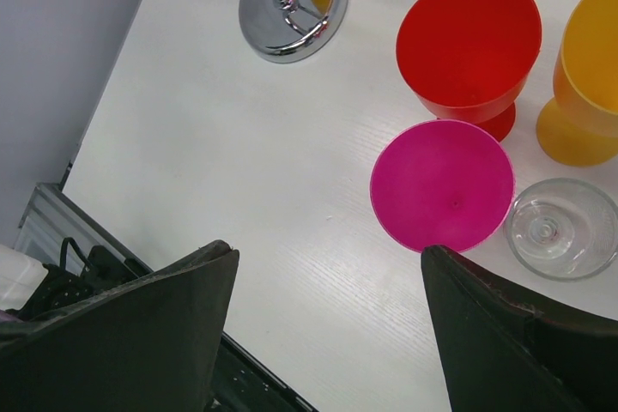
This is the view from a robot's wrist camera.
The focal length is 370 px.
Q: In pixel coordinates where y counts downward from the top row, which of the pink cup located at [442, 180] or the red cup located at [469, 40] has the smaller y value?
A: the red cup
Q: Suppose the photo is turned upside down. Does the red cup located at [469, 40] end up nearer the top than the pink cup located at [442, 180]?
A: no
